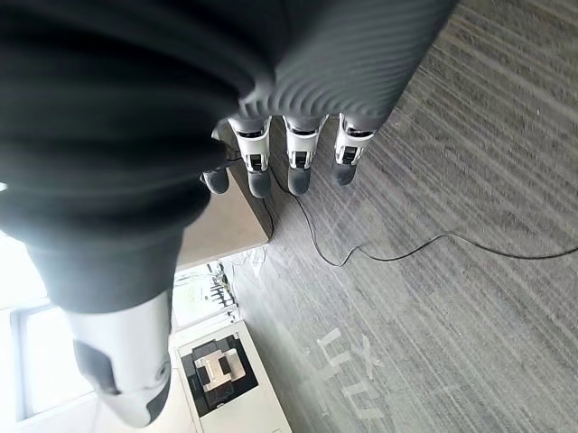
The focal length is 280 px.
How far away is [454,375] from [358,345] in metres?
0.440

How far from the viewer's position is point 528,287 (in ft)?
2.124

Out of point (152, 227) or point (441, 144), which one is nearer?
point (152, 227)

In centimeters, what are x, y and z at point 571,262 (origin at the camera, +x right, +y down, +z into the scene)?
(60.2, 6.1, 56.8)

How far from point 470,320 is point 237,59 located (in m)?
0.958

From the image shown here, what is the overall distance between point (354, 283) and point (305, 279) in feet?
1.314

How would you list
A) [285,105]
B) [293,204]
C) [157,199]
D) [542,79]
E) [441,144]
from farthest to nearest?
[293,204]
[441,144]
[542,79]
[285,105]
[157,199]

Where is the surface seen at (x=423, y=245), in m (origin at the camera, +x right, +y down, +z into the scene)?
(0.450, 0.043, 0.861)

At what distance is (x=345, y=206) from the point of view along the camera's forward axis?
1.123m

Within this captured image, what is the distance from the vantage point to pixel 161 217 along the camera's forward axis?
0.063m

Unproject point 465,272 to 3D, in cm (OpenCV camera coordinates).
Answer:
(51.6, 11.1, 76.9)

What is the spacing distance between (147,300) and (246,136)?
0.298 ft

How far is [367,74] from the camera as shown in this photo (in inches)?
3.50

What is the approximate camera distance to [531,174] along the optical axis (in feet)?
1.948

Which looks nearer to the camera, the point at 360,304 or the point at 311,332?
the point at 360,304

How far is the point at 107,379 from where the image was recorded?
0.073 m

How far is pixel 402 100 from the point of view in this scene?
803 millimetres

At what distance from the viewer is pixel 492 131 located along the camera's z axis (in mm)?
637

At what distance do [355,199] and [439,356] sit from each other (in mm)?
585

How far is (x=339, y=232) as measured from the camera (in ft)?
3.942

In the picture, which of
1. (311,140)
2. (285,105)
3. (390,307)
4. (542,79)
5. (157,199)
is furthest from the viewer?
(390,307)

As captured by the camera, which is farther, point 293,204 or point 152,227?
point 293,204

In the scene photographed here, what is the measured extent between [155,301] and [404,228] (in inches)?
37.19
